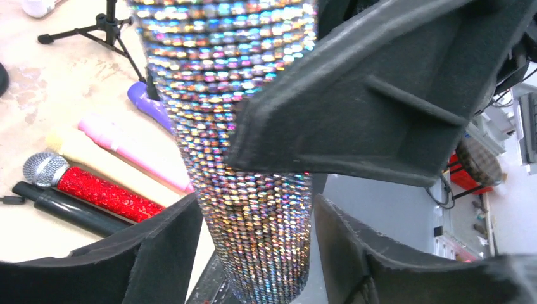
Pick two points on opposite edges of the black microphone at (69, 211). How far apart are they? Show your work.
Physical size ≈ 3.2 cm
Edges: (66, 220), (75, 198)
Size in the image = √((75 - 66)² + (220 - 198)²) = 24 px
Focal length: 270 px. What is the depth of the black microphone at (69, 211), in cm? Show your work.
Depth = focal length × physical size / size in the image = 270 × 3.2 / 24 = 36.0 cm
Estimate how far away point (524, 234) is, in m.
1.968
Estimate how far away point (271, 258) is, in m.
0.094
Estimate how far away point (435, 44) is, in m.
0.083
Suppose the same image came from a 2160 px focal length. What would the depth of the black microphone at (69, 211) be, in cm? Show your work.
Depth = focal length × physical size / size in the image = 2160 × 3.2 / 24 = 288.0 cm
